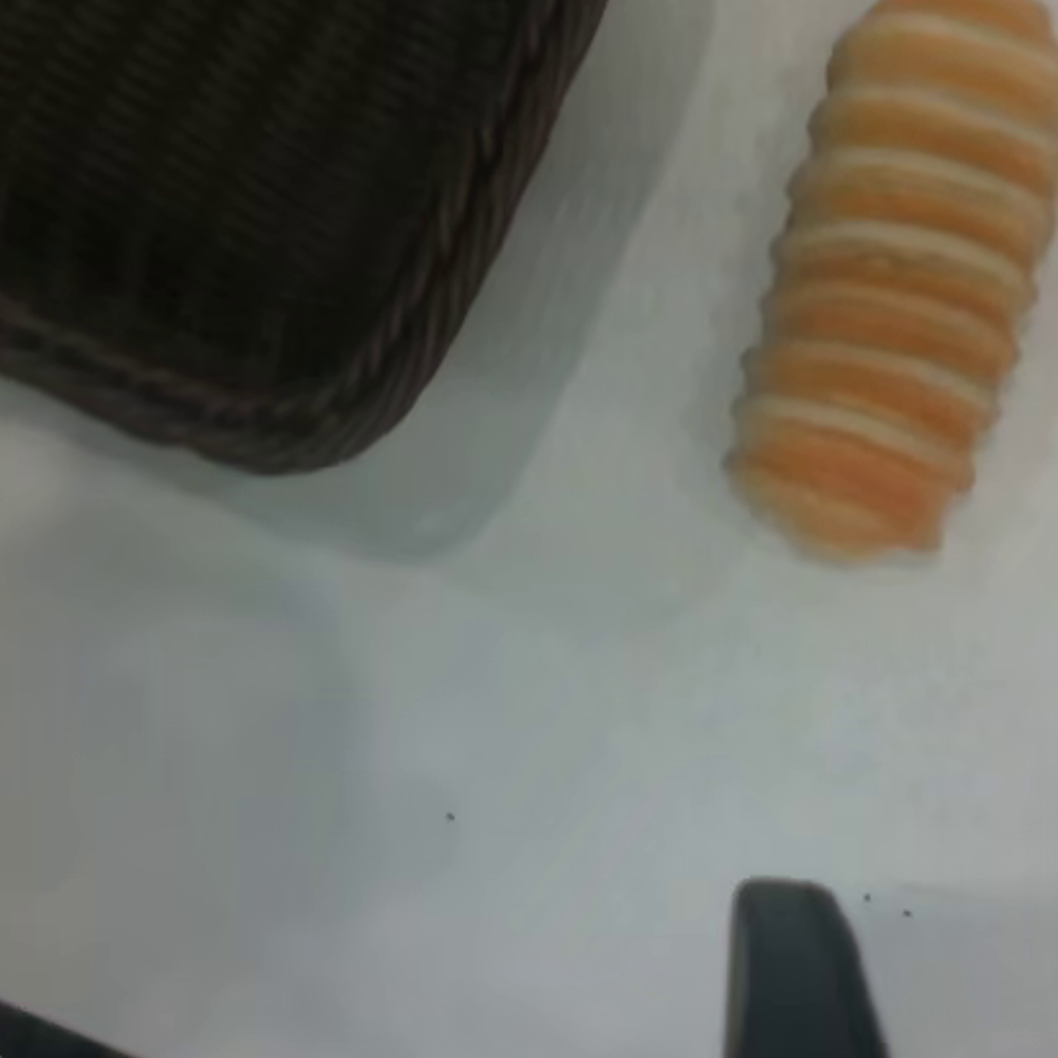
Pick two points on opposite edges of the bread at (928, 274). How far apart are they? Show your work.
True size ≈ 6.4 cm
Opposite edges: (779, 234), (1034, 304)
Size in the image = √((1034 - 779)² + (304 - 234)²) = 264 px
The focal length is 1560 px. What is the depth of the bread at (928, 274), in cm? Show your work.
Depth = focal length · true size / size in the image = 1560 · 6.4 / 264 = 37.8 cm
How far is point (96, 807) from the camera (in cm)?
42.6
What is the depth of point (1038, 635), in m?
0.389
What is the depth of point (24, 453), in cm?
45.3
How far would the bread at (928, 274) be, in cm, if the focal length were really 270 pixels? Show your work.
Depth = focal length · true size / size in the image = 270 · 6.4 / 264 = 6.5 cm
